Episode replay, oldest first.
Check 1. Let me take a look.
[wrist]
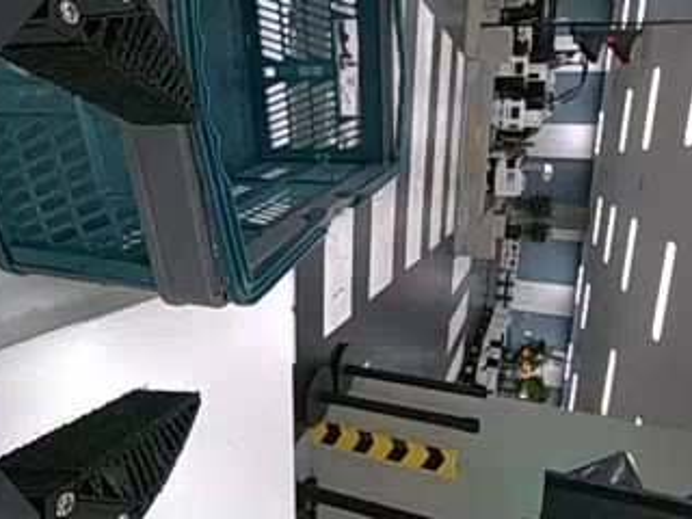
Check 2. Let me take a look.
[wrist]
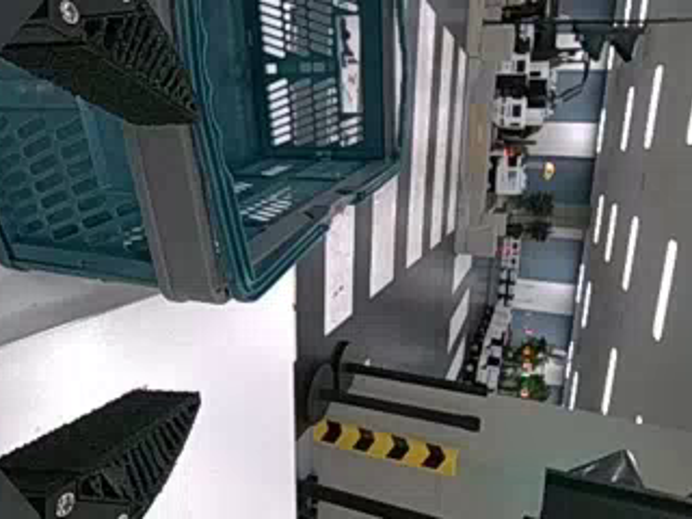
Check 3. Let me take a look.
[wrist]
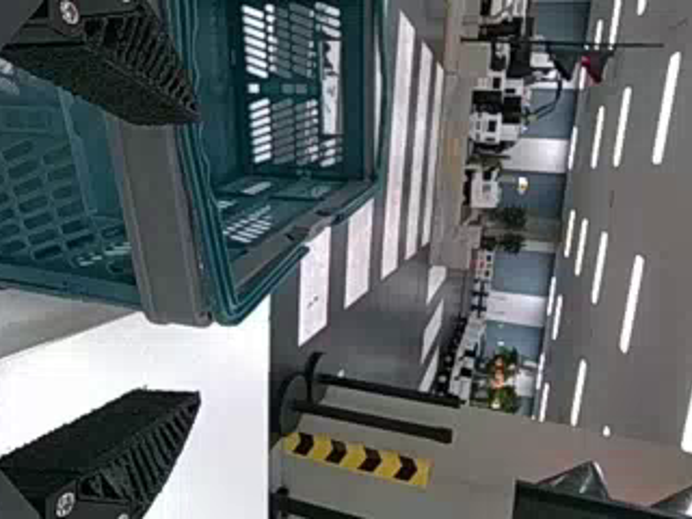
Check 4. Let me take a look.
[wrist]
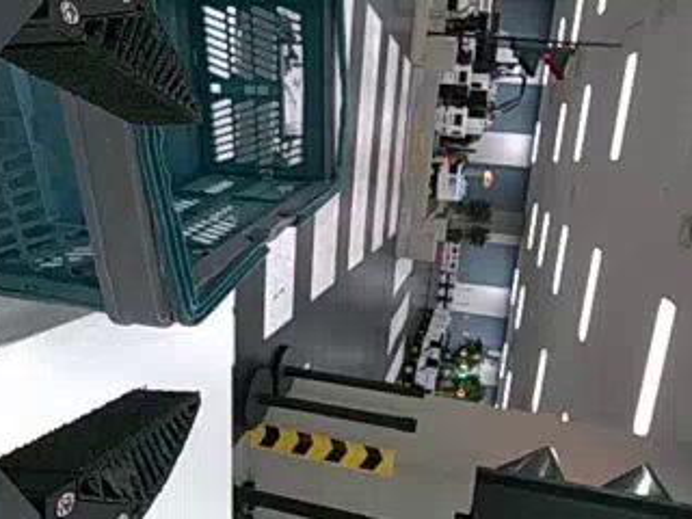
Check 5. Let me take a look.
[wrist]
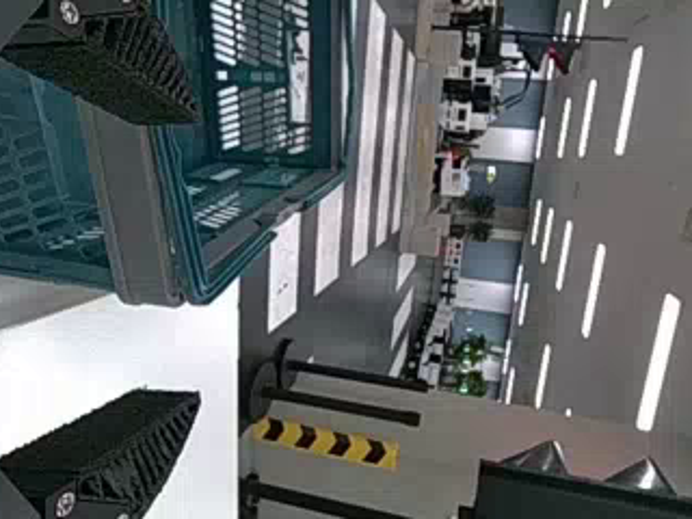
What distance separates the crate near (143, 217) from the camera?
0.23 metres
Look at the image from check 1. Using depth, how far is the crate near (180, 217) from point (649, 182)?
8.15 metres
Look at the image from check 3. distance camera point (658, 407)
4.42 metres
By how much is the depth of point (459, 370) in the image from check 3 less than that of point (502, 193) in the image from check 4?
3.81 metres
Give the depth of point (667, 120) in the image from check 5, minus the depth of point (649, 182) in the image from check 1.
-2.54 metres
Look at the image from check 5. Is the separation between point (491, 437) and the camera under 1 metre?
no
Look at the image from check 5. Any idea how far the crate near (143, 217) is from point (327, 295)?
3.41 metres
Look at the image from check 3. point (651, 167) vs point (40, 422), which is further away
point (651, 167)
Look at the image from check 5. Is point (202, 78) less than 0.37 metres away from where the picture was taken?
no
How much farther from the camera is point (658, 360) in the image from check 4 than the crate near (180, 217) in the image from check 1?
3.46 metres
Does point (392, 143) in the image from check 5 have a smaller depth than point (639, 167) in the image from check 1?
yes
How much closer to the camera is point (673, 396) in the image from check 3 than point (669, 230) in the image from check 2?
1.57 metres
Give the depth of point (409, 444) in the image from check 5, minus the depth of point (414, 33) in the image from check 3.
-1.72 metres
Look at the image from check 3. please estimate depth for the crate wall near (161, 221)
0.22 metres
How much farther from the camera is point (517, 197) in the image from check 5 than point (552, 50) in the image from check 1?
4.63 metres
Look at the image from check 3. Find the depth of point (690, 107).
4.53 metres
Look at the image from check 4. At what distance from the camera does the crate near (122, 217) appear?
0.23 metres
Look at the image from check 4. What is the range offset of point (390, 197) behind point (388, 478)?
3.30 metres
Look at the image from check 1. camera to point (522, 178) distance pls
8.83 metres
